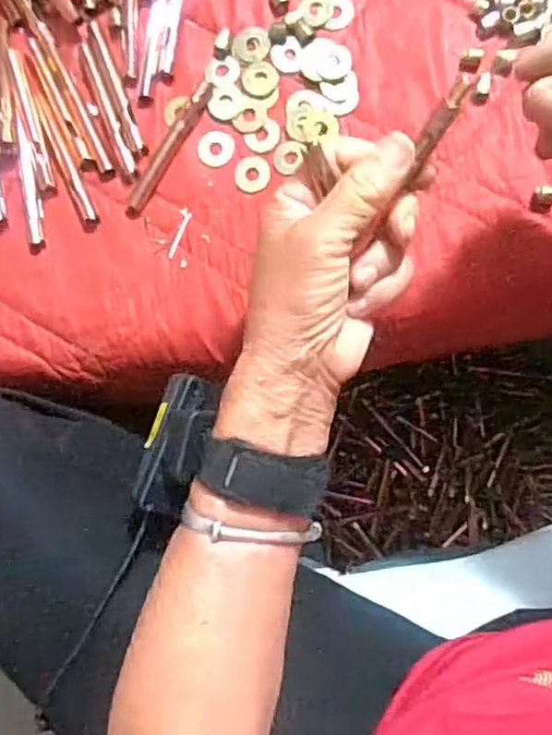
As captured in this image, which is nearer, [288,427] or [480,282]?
[288,427]

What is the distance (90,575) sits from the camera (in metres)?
0.387

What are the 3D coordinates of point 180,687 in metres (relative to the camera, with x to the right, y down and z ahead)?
(-0.041, 0.138, 0.289)

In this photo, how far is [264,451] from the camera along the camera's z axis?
300 millimetres

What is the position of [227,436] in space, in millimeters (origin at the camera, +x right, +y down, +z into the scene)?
(-22, 31, 299)

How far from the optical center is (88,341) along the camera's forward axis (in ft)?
1.318

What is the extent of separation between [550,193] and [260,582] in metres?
0.260

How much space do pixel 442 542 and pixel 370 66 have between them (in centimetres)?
50.9

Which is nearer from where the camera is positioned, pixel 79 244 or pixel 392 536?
pixel 79 244

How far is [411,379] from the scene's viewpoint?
748mm

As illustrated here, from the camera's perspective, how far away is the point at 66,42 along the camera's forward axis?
0.414 m

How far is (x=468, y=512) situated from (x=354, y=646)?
0.308 meters

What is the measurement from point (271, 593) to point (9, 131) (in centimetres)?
31.0

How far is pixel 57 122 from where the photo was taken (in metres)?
0.408

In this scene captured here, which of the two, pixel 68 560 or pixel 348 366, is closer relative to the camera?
pixel 348 366

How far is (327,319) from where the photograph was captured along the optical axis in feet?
0.965

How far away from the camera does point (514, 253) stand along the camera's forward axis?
37.8 cm

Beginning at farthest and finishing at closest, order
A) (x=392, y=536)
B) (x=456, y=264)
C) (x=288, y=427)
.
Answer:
(x=392, y=536), (x=456, y=264), (x=288, y=427)

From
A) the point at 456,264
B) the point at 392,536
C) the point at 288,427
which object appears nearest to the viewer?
the point at 288,427

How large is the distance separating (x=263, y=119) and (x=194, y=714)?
0.321 meters

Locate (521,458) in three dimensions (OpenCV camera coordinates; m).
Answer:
(0.273, 0.101, 0.730)

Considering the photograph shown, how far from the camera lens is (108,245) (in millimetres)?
403
